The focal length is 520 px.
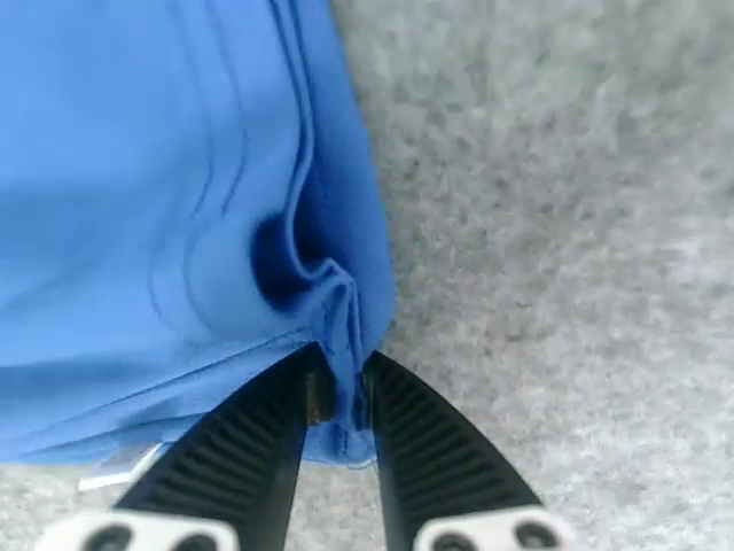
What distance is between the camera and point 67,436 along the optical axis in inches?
5.82

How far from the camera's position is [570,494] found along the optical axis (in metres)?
0.154

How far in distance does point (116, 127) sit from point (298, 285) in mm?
48

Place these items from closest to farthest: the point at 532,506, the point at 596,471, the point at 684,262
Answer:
the point at 532,506 → the point at 684,262 → the point at 596,471

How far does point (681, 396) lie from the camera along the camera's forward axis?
13.1cm

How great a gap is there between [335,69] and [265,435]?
69 millimetres

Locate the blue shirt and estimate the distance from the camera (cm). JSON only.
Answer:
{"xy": [150, 207], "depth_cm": 11.1}

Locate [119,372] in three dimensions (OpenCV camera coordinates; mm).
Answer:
(-67, 25, 134)

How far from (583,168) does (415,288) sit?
4.4 cm

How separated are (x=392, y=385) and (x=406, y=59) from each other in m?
0.067

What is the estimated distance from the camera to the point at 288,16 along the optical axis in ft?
0.296

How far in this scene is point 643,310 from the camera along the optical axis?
11.9 centimetres

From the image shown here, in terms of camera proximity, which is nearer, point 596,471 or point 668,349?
point 668,349

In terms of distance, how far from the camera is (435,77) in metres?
0.097

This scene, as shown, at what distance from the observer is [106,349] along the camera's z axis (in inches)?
5.12

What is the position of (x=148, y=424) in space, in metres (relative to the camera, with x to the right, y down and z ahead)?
(-0.064, 0.041, 0.144)

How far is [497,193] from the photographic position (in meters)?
0.108

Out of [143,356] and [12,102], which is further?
[143,356]
